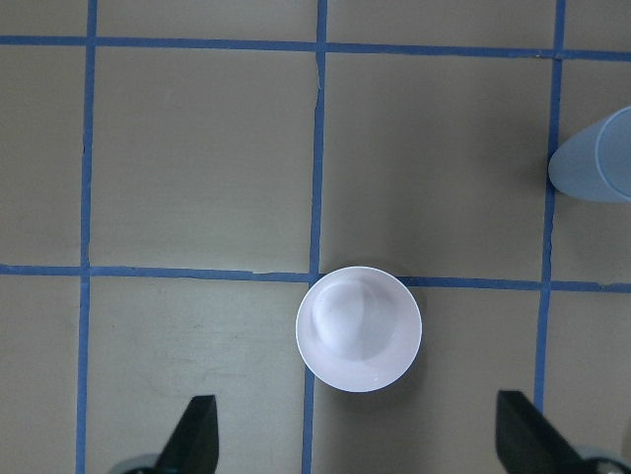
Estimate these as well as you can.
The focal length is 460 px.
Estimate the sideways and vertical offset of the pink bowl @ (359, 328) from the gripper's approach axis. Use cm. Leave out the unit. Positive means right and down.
(3.0, 6.9)
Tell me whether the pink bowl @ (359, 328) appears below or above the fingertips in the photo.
Above
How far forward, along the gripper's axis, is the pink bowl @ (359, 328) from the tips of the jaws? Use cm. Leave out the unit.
30.9
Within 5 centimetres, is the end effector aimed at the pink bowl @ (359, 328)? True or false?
False
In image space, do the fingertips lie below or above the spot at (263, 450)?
Above
